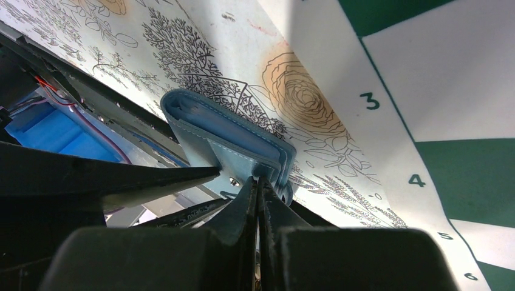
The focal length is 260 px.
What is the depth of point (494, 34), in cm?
4.9
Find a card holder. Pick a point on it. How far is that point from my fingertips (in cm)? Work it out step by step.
Where the fingertips would meet: pixel (258, 180), depth ≈ 14.9 cm
Card holder: pixel (226, 143), depth ≈ 13.3 cm
Ahead = object depth - fingertip depth = 13.3 - 14.9 = -1.6 cm
Right of the fingertips ≈ -1.6 cm
Down from the fingertips ≈ -2.1 cm
Straight-line distance = √(ahead² + right² + down²) = √((-1.6)² + (-1.6)² + (-2.1)²) = 3.1 cm
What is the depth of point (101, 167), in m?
0.12
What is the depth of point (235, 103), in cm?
12.9
